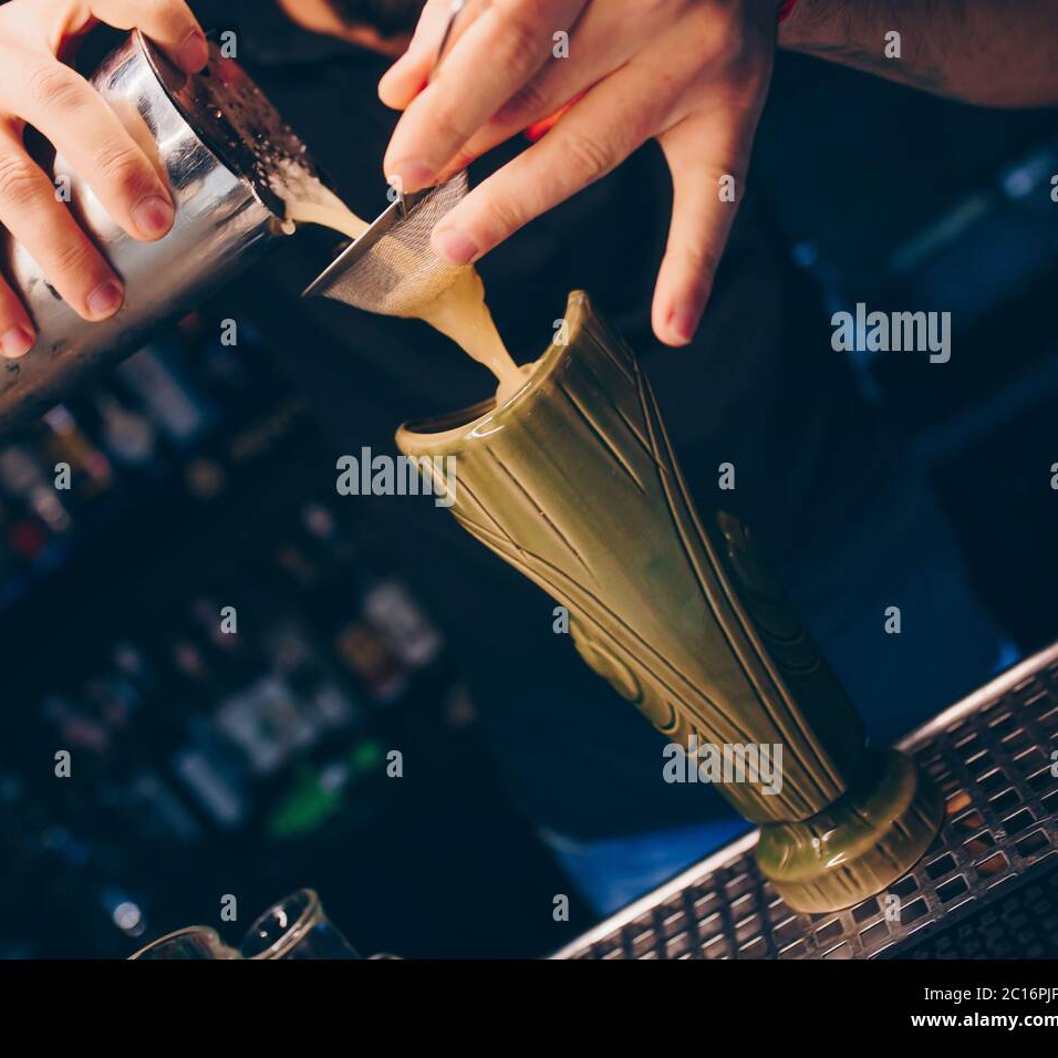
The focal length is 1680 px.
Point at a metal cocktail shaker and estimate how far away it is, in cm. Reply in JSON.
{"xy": [159, 273], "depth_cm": 55.5}
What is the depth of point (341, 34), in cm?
73.0
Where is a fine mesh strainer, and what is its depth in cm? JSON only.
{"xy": [395, 257], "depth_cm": 51.7}
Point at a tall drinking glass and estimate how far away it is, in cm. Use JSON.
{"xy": [682, 611], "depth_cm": 52.0}
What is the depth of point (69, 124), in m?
0.531
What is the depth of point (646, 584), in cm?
51.7
